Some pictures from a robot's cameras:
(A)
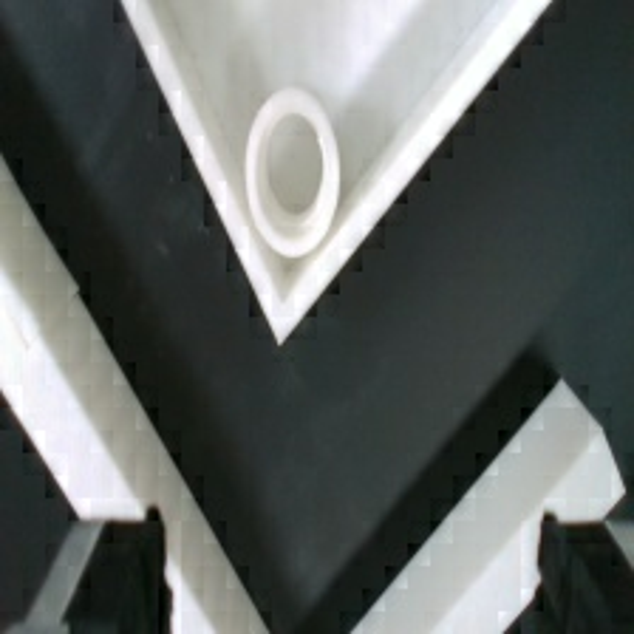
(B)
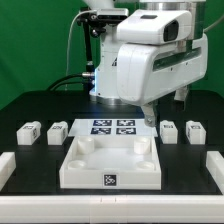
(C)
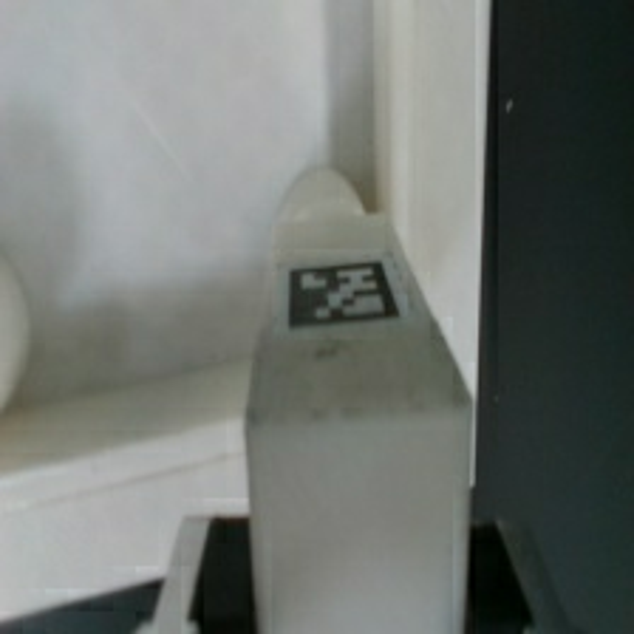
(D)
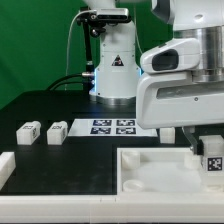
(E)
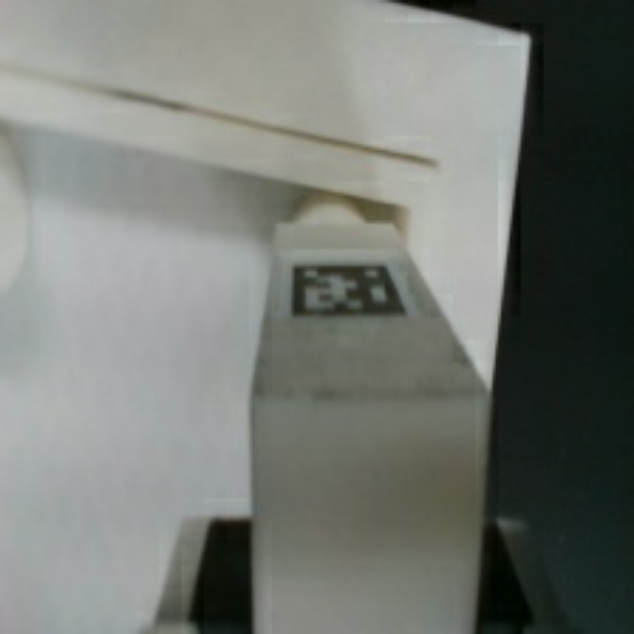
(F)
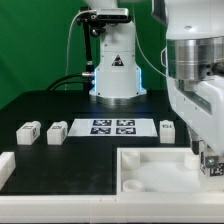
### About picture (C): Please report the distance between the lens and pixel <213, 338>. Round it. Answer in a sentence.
In camera coordinates, pixel <213, 338> has a depth of 16 cm.

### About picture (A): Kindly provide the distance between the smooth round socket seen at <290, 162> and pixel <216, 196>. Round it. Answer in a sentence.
Measured point to point, the smooth round socket seen at <290, 162> and pixel <216, 196> are 4 cm apart.

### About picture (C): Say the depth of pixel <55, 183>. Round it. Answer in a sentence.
The distance between the lens and pixel <55, 183> is 14 cm.

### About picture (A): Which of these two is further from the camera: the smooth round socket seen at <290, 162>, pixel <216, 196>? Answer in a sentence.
Between the smooth round socket seen at <290, 162> and pixel <216, 196>, the greater distance from the camera belongs to the smooth round socket seen at <290, 162>.

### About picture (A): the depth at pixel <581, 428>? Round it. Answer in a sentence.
The estimated depth of pixel <581, 428> from the camera is 18 cm.

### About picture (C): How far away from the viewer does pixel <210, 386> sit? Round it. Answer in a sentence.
From the lens, pixel <210, 386> is about 15 cm away.

